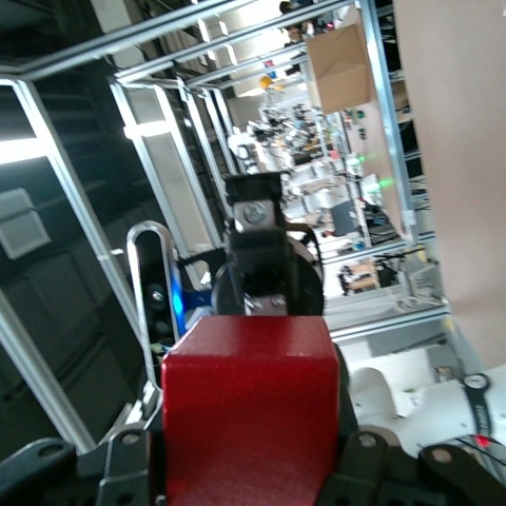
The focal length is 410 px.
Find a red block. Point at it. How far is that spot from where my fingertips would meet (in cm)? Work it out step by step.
Where the fingertips would meet: at (262, 403), depth ≈ 16.4 cm
Red block: at (250, 382), depth ≈ 11.4 cm
Ahead = object depth − fingertip depth = 11.4 − 16.4 = -5.0 cm
Right of the fingertips ≈ 0.0 cm
Down from the fingertips ≈ -2.4 cm
Total distance = √(ahead² + right² + down²) = √((-5.0)² + 0.0² + (-2.4)²) = 5.5 cm
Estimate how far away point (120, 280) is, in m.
1.53
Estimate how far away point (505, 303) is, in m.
0.90
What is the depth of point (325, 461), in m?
0.11
